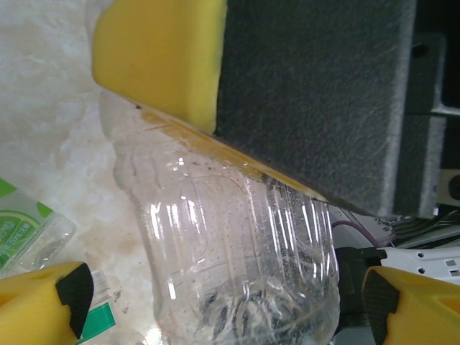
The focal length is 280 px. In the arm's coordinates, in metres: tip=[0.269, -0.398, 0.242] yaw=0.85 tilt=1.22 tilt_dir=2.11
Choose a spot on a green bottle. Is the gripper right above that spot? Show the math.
Green bottle: pixel (18, 233)
Going straight down, the gripper lands at: (227, 278)
Error right in the image ≈ -0.060 m
Error up in the image ≈ 0.058 m
Image right, in the arm's axes = (cos(yaw), sin(yaw)) = (cos(0.85), sin(0.85)) = (0.660, 0.751)
Image up, in the arm's axes = (-sin(yaw), cos(yaw)) = (-0.751, 0.660)
Move = error right × image right + error up × image up = -0.060 × (0.660, 0.751) + 0.058 × (-0.751, 0.660) = (-0.083, -0.007) m
Target = tip + move = (0.269, -0.398) + (-0.083, -0.007) = (0.186, -0.405) m
Length of the move = √((-0.083)² + (-0.007)²) = 0.083 m
Lined up (within 0.02 m)? 0.083 ≥ 0.02, so no
